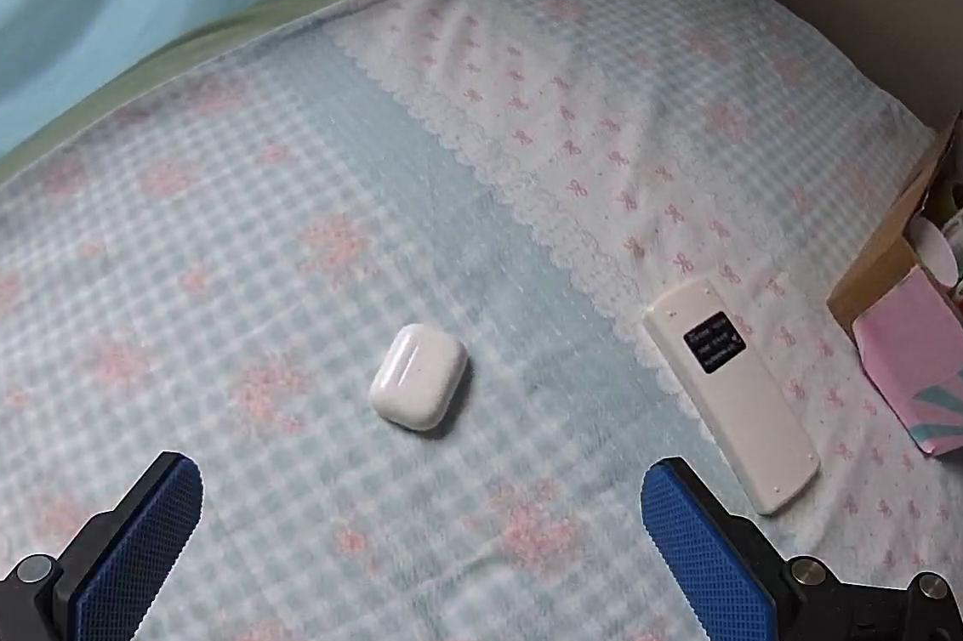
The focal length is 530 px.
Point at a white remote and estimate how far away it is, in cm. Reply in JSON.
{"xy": [723, 375], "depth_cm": 28.2}
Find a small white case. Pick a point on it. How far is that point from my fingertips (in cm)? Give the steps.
Where the fingertips would meet: pixel (424, 445), depth ~ 13.1 cm
Small white case: pixel (416, 382), depth ~ 28.5 cm
Ahead = object depth - fingertip depth = 28.5 - 13.1 = 15.4 cm
Right of the fingertips ~ -0.5 cm
Down from the fingertips ~ 0.6 cm
Straight-line distance = sqrt(ahead**2 + right**2 + down**2) = sqrt(15.4**2 + (-0.5)**2 + 0.6**2) = 15.4 cm
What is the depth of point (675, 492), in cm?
9.3
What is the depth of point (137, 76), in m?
0.447
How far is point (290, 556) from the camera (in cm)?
25.5
